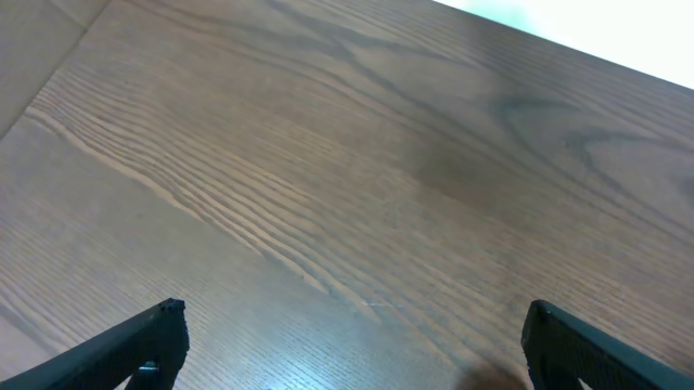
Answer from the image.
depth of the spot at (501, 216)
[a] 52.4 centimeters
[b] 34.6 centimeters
b
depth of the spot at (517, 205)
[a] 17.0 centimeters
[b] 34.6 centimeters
b
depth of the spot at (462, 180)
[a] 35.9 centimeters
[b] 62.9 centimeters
a
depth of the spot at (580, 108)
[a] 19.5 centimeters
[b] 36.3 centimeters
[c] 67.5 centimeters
b
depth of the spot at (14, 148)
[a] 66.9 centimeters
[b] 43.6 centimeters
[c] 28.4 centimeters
b
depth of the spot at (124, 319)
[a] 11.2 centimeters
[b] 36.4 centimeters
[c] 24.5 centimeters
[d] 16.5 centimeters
b
